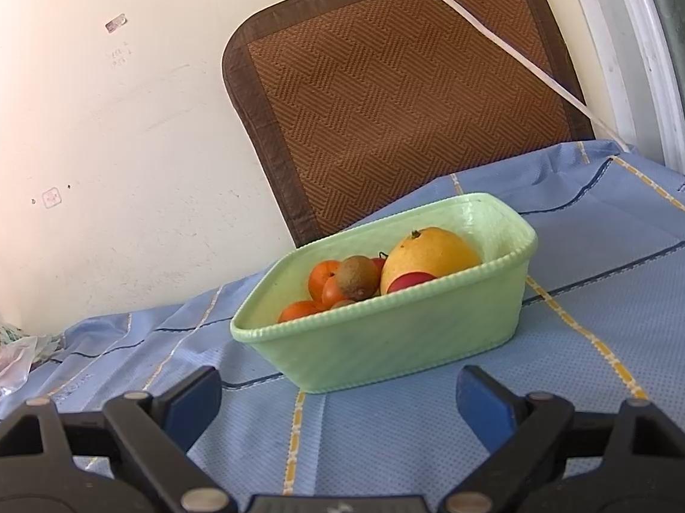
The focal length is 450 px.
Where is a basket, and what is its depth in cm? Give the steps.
Pixel: (395, 338)
Endpoints: (248, 345), (536, 252)
Size in the image = √((536 − 248)² + (345 − 252)²) = 303 px
Real size ≈ 14.9 cm
Depth = focal length × real size ÷ size in the image = 450 × 14.9 ÷ 303 = 22.1 cm
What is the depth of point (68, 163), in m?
0.525
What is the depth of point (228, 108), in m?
0.492
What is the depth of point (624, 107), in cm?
43.1
